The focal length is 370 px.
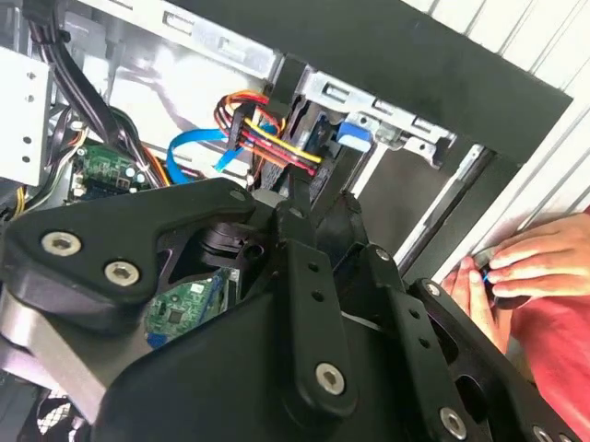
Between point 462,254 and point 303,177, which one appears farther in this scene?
point 462,254

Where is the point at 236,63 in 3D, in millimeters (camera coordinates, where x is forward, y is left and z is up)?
(150, 23, 65)

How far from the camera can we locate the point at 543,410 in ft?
0.275

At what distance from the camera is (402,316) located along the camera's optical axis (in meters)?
0.089

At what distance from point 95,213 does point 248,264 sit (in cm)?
4.7

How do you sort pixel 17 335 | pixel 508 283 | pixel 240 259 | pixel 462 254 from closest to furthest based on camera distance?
pixel 17 335 → pixel 240 259 → pixel 508 283 → pixel 462 254

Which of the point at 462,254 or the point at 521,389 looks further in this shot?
the point at 462,254

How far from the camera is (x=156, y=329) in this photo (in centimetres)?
44.8

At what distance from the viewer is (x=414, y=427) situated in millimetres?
64

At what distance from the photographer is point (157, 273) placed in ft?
0.233

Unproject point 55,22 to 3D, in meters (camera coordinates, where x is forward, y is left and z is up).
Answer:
(0.166, 0.109, 0.090)

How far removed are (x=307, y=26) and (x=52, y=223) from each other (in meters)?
0.117

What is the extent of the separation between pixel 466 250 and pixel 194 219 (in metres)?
0.430

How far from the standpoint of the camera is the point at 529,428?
76 millimetres

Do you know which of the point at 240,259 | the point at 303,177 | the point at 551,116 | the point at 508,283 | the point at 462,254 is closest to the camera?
the point at 240,259

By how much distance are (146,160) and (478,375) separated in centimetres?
25.0

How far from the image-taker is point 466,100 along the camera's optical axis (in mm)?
162

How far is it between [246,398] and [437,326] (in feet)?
0.225

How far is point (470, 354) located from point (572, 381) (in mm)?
673

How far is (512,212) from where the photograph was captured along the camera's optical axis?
1.387ft

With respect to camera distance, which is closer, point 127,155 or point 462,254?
point 127,155

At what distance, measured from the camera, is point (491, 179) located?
186 millimetres

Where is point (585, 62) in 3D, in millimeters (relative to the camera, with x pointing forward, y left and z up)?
(334, -270, 145)
